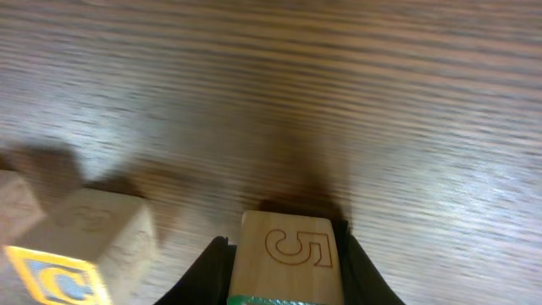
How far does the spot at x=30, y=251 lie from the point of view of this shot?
Around 8.2 cm.
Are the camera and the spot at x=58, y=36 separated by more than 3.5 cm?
Yes.
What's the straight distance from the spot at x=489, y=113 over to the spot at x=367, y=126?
Around 3.0 cm.
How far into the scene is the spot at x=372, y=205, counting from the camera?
Around 8.8 cm.
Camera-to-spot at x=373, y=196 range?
Around 8.6 cm.
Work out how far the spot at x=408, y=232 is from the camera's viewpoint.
Around 9.1 cm.
